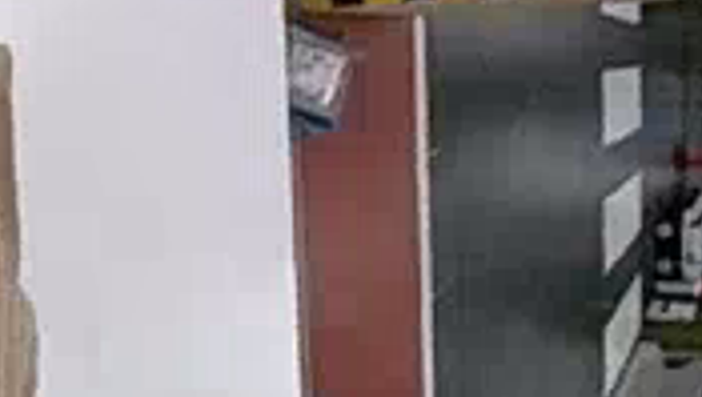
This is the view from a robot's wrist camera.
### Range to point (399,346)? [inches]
Approximately 118.0 inches

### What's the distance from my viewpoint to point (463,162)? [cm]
Approximately 360.7 centimeters

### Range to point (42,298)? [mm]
Approximately 334 millimeters

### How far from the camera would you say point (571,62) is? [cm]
Approximately 546.3 centimeters

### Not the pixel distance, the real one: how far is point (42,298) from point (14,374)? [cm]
Approximately 5.8 centimeters

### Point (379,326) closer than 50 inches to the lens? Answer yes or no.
No

